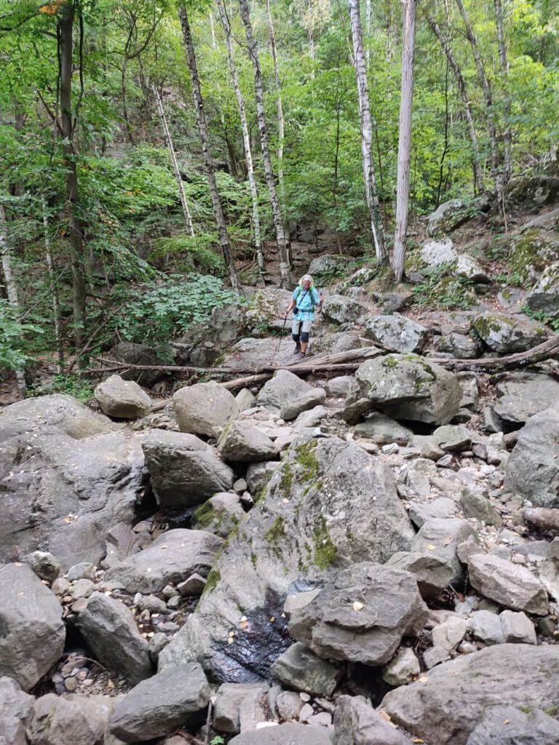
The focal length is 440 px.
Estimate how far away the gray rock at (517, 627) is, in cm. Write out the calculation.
Edge pixels: (501, 627), (534, 627)
True size ≈ 21.3 cm
Apparent size = 534 - 501 = 33 px
Distance from the camera = focal length × true size / apparent size = 440 × 21.3 / 33 = 284.0 cm
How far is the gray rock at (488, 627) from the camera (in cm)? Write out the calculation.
Edge pixels: (469, 627), (502, 627)
True size ≈ 21.7 cm
Apparent size = 502 - 469 = 33 px
Distance from the camera = focal length × true size / apparent size = 440 × 21.7 / 33 = 289.3 cm
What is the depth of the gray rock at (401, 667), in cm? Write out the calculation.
Edge pixels: (401, 647), (401, 685)
True size ≈ 23.5 cm
Apparent size = 685 - 647 = 38 px
Distance from the camera = focal length × true size / apparent size = 440 × 23.5 / 38 = 272.1 cm
